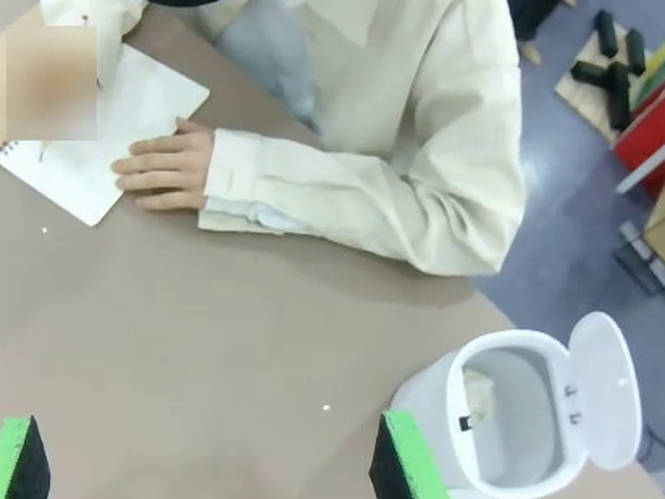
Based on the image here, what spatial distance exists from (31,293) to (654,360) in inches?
73.40

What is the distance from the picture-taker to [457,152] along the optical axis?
55.9cm

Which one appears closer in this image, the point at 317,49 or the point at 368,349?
the point at 368,349

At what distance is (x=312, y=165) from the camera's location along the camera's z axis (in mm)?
557

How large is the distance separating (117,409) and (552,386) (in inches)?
14.90

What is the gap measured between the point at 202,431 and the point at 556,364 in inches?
12.22

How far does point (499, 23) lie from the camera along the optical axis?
50.7 centimetres

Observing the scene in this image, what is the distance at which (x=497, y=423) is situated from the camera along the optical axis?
53.9 cm

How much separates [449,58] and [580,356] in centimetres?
28.9

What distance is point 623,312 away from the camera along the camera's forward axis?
5.797ft

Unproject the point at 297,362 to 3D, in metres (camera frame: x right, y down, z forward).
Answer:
(-0.031, 0.105, 0.538)

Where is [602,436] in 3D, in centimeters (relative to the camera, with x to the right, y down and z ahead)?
(20.7, 13.5, 39.4)

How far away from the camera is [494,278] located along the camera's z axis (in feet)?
5.512

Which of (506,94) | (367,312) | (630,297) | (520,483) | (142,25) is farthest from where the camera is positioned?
(630,297)

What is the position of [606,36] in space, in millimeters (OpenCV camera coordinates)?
(1212, -934, 2268)

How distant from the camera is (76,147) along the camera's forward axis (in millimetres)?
572

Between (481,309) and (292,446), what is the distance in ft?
0.808

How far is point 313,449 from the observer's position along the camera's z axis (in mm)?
509

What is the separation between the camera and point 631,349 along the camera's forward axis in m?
1.722

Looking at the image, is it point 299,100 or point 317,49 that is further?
point 299,100

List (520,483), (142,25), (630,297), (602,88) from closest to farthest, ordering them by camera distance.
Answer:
1. (520,483)
2. (142,25)
3. (630,297)
4. (602,88)

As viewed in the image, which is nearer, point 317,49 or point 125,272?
point 125,272

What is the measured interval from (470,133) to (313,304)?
0.224 metres
